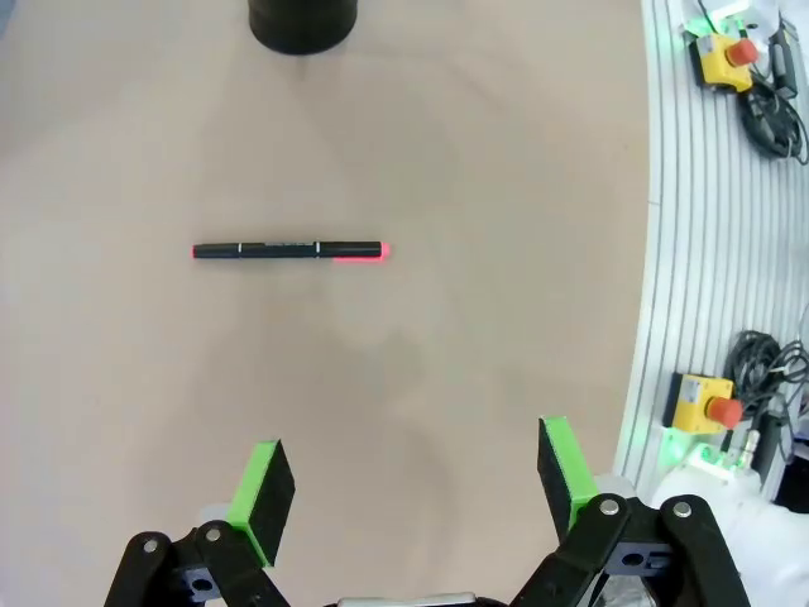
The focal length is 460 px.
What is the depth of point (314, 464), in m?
0.320
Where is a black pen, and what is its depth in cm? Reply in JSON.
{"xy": [341, 252], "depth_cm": 30.3}
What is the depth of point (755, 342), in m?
0.560
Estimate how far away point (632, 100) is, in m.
0.354
